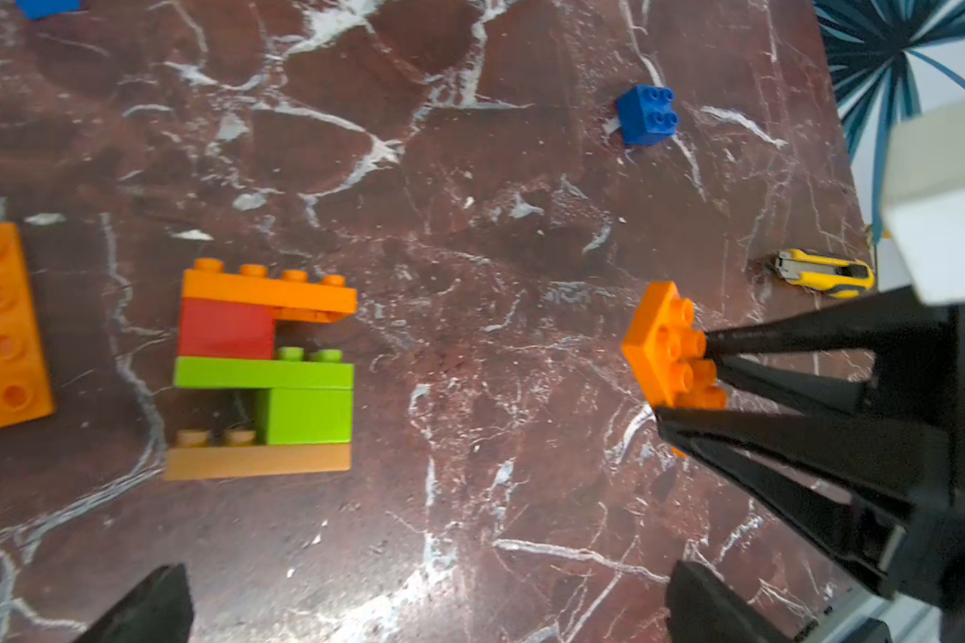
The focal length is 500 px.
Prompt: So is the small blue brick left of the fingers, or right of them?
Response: Right.

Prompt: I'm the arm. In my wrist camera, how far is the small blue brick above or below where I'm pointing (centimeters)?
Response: Up: 4.8 cm.

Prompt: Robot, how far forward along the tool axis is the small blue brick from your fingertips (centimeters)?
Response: ~27.1 cm.

